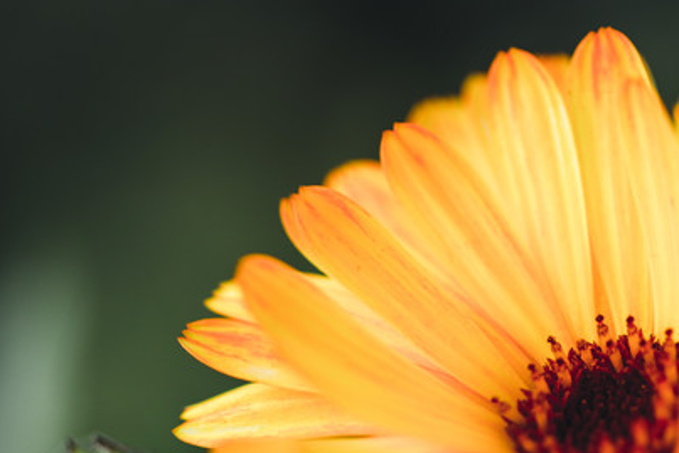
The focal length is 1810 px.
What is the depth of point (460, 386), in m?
0.118
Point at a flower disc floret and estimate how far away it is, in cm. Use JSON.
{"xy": [598, 410], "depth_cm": 11.9}
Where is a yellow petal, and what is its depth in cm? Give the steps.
Location: (612, 174)
Edges: (600, 32), (622, 322)
Size in pixels = sqrt((622 - 600)**2 + (322 - 32)**2) = 291 px
Physical size ~ 1.8 cm
Distance from the camera = focal length * physical size / size in pixels = 1810 * 1.8 / 291 = 11.2 cm
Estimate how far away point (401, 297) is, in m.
0.111
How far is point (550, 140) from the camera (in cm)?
11.3
